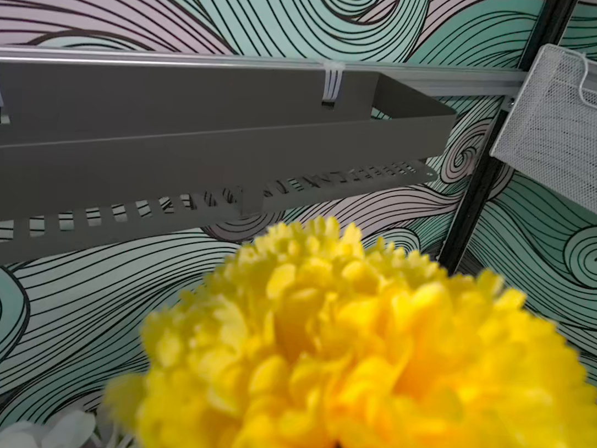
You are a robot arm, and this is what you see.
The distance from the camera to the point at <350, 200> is 549 millimetres.
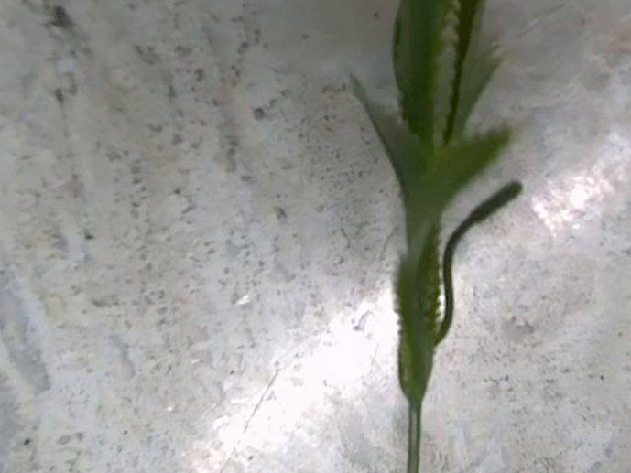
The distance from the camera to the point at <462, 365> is 128 millimetres.
